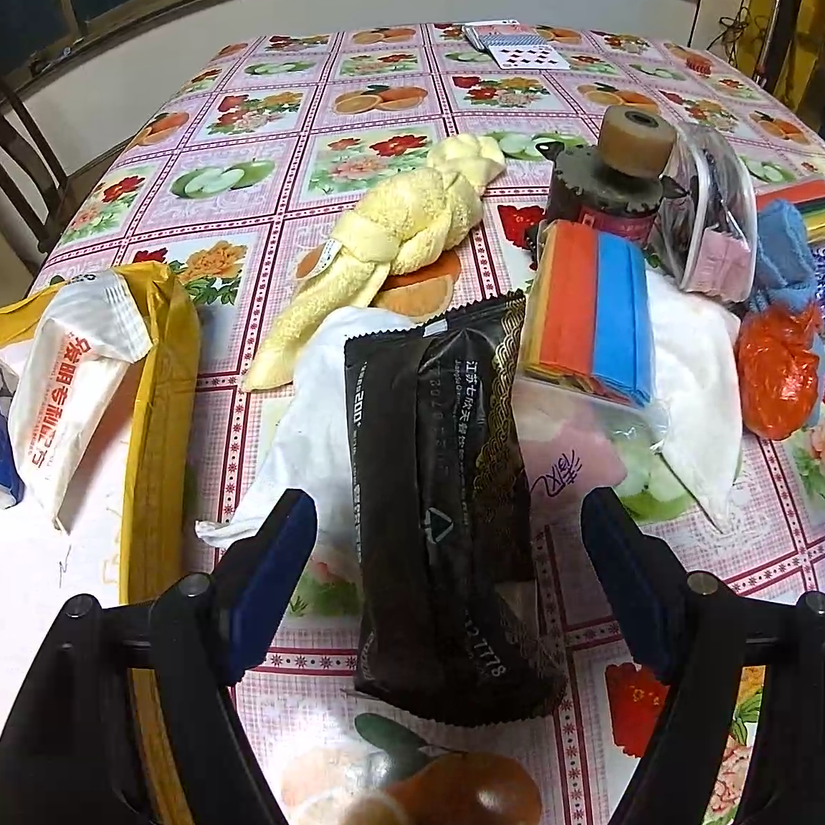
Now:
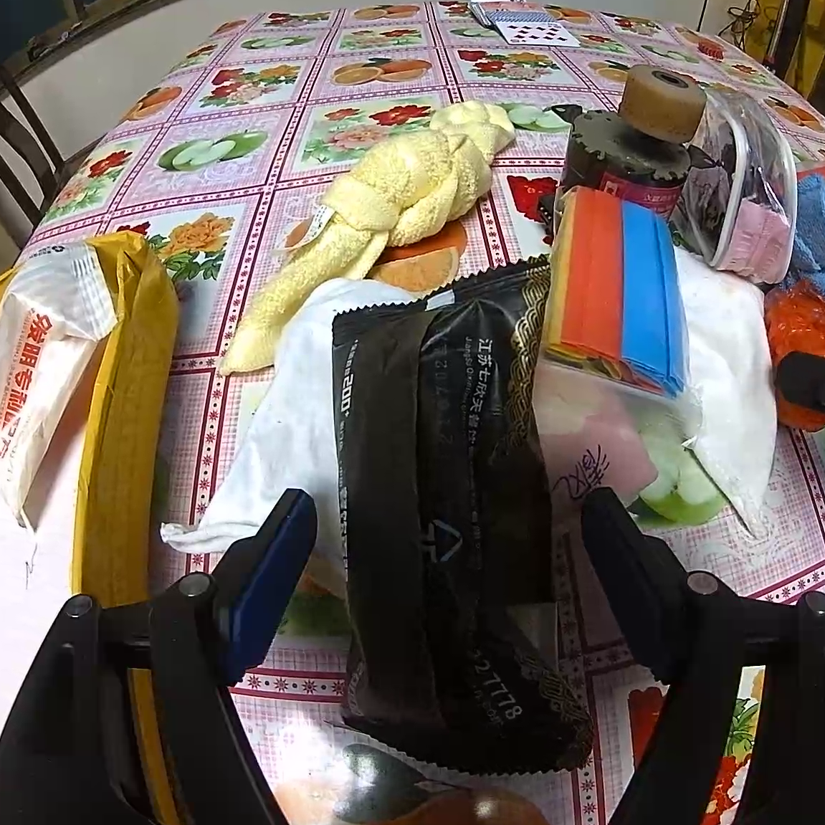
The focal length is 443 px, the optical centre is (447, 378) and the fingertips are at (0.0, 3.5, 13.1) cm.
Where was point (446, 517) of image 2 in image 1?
[439, 506]
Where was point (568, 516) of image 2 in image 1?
[546, 510]
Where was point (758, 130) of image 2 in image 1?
[723, 160]
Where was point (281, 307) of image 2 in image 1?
[297, 332]
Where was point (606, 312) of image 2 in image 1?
[579, 335]
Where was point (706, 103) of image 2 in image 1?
[676, 138]
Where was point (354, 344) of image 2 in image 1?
[363, 365]
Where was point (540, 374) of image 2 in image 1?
[519, 389]
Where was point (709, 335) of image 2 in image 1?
[677, 351]
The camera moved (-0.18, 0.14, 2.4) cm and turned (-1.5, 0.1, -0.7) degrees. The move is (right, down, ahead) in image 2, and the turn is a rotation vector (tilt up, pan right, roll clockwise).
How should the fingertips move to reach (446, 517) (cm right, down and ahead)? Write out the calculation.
In image 1: (439, 506)
Lens distortion: small
Corrected for the turn = (439, 506) rotated by (1.5, -0.1, 0.7) degrees = (437, 493)
Disparity in y = 493 - 517 = -24 px
Pixels from centre = 493 - 378 = 115 px
Depth = (focal length · move down - pixels from centre · move ahead) / disparity = (443 · 0.14 - 115 · 2.4) / (-24) = (62.02 - 276) / (-24) = -213.98 / (-24) = 8.9 cm
Right of the camera = (x - centre x) · depth / focal length = (446 - 447) · 8.9 / 443 = 0.0 cm
Down from the camera = (y - centre y) · depth / focal length = (517 - 378) · 8.9 / 443 = 2.8 cm
From the fingertips = (right, down, depth) - fingertips = (0.0, 2.8, 8.9) - (0.0, 3.5, 13.1) = (0.0, -0.7, -4.2) cm
Between the fingers? maybe
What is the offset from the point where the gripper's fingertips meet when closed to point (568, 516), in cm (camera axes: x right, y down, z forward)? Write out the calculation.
In image 1: (546, 510)
Lens distortion: small
Corrected for the turn = (546, 510) rotated by (1.5, -0.1, 0.7) degrees = (543, 499)
Disparity in x = 543 - 568 = -25 px
Pixels from centre = 543 - 447 = 96 px
Depth = (focal length · move right - pixels from centre · move ahead) / disparity = (443 · (-0.18) - 96 · 2.4) / (-25) = (-79.74 - 230.4) / (-25) = -310.14 / (-25) = 12.4 cm
Right of the camera ≈ 3.6 cm
Down from the camera ≈ 4.1 cm
From the fingertips = (right, down, depth) - fingertips = (3.6, 4.1, 12.4) - (0.0, 3.5, 13.1) = (3.6, 0.6, -0.7) cm
Between the fingers? maybe
